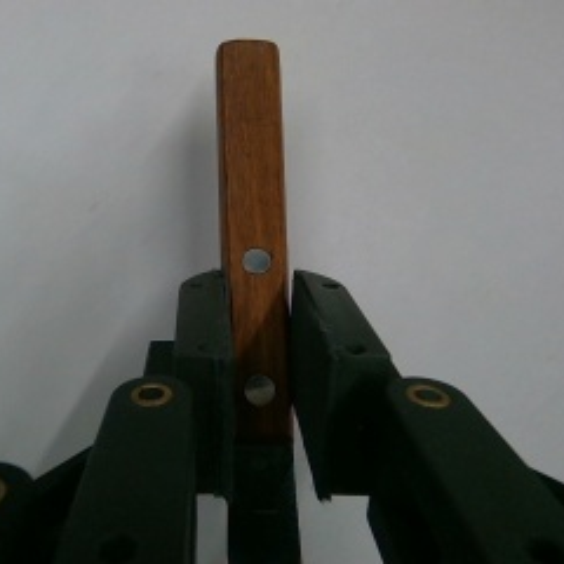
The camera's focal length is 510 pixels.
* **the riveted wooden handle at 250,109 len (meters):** 0.078
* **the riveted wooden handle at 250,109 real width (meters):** 0.012
